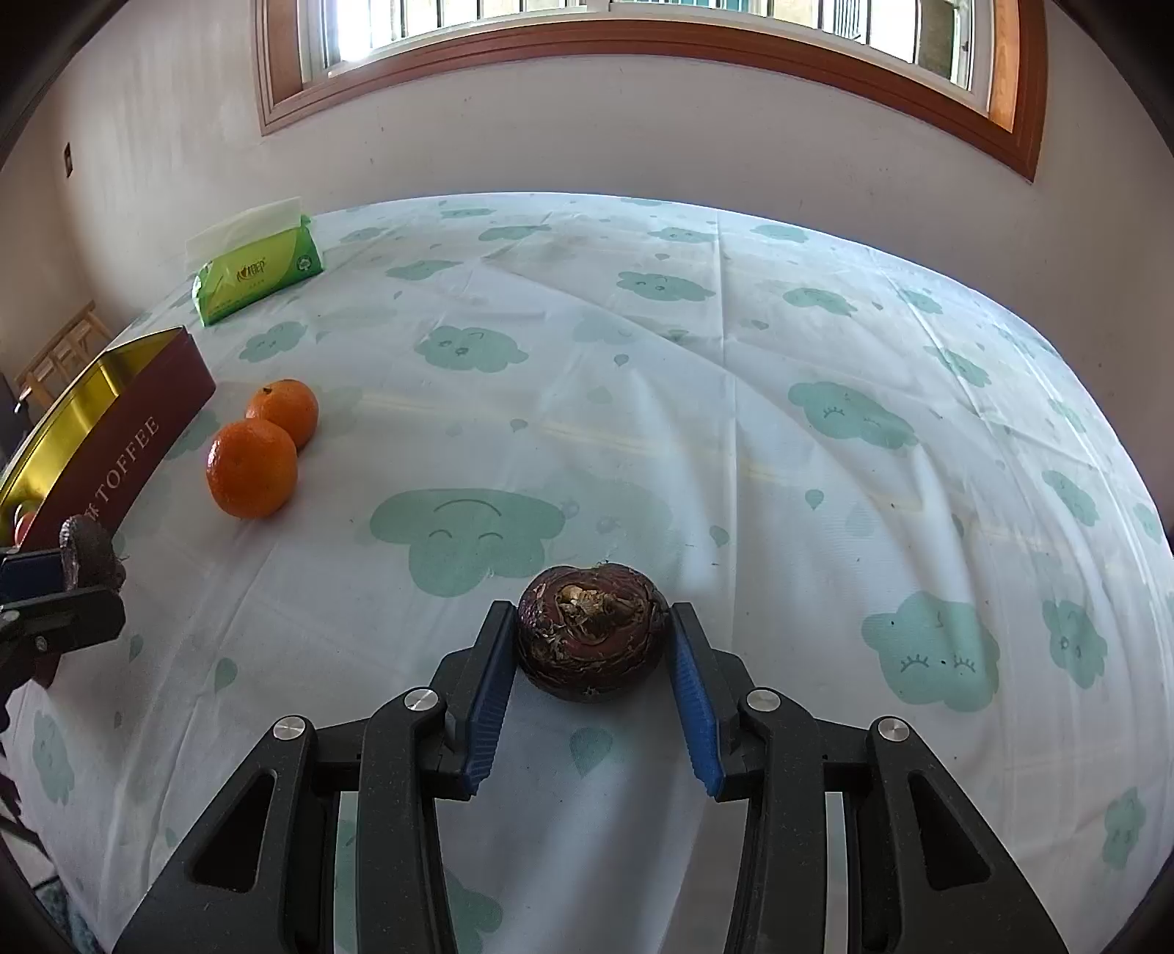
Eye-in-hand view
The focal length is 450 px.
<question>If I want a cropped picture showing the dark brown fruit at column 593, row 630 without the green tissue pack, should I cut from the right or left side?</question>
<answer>left</answer>
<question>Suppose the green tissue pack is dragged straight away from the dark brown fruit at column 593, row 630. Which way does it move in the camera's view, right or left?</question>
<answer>left</answer>
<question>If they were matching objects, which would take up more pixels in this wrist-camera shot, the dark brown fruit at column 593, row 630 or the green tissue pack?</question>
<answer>the dark brown fruit</answer>
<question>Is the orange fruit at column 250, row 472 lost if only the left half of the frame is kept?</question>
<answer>no</answer>
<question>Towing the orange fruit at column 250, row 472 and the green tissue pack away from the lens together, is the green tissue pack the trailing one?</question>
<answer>no</answer>
